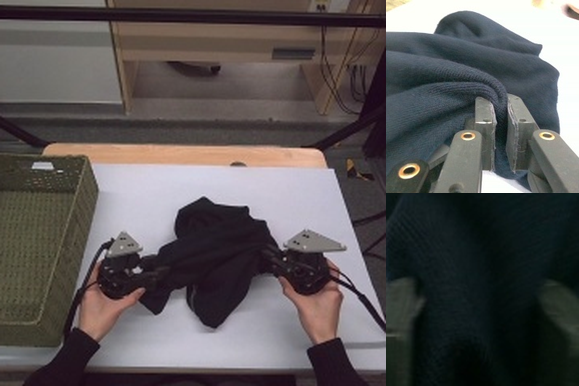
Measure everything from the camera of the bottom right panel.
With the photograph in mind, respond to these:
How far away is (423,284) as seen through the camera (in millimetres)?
95

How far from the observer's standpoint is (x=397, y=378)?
0.249ft

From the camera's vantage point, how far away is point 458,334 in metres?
0.086

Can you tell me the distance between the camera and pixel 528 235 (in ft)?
0.333

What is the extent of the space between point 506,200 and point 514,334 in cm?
3.8

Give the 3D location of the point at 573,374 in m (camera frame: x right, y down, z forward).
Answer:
(0.019, 0.018, 0.079)

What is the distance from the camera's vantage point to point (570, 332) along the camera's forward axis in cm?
8.1

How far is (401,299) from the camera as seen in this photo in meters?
0.091

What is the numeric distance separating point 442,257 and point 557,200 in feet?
0.130

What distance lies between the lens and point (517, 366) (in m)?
0.095

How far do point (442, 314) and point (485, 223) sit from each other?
0.029 meters

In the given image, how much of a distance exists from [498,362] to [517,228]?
3.8 centimetres

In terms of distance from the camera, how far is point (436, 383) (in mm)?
84

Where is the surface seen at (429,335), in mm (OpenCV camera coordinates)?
(-14, 12, 88)

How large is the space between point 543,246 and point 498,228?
0.57 inches

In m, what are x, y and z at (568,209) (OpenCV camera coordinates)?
(0.026, -0.024, 0.109)

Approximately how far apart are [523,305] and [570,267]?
0.106ft

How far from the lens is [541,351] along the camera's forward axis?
0.303 feet
